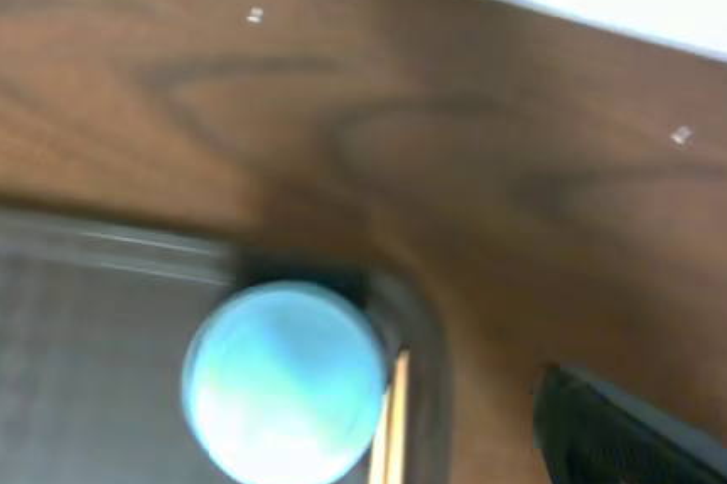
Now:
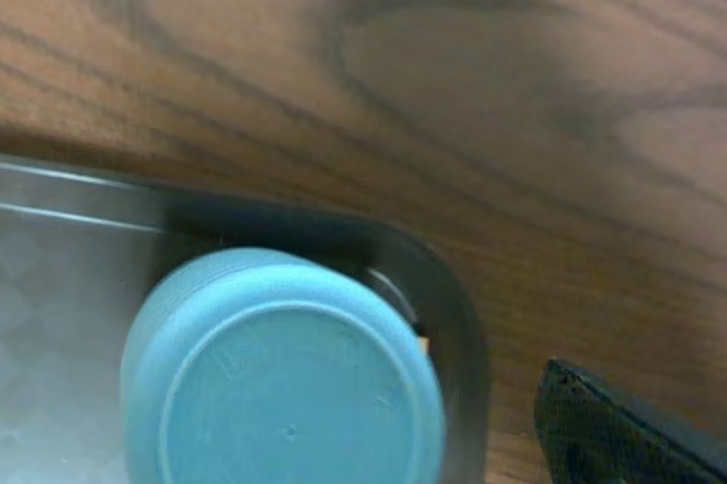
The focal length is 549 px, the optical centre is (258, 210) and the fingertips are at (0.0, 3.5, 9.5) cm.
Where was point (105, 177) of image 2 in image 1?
[173, 239]
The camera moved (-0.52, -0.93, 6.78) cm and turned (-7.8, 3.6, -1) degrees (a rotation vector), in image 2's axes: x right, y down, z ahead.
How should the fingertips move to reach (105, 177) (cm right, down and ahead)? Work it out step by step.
Match in image 1: (173, 239)
Lens distortion: small
Corrected for the turn = (173, 239) rotated by (7.8, -3.6, 1) degrees = (137, 162)
Parallax in x = 137 - 105 = 32 px
Pixels from centre = 137 - 258 = -121 px
Depth = (focal length * move right - pixels from centre * move ahead) / parallax = (549 * (-0.52) - (-121) * 6.78) / 32 = (-285.48 - (-820.38)) / 32 = 534.9 / 32 = 16.7 cm
Right of the camera = (x - centre x) * depth / focal length = (105 - 258) * 16.7 / 549 = -4.7 cm
Down from the camera = (y - centre y) * depth / focal length = (177 - 210) * 16.7 / 549 = -1.0 cm
From the fingertips = (right, down, depth) - fingertips = (-4.7, -1.0, 16.7) - (0.0, 3.5, 9.5) = (-4.7, -4.5, 7.2) cm
Between the fingers? no
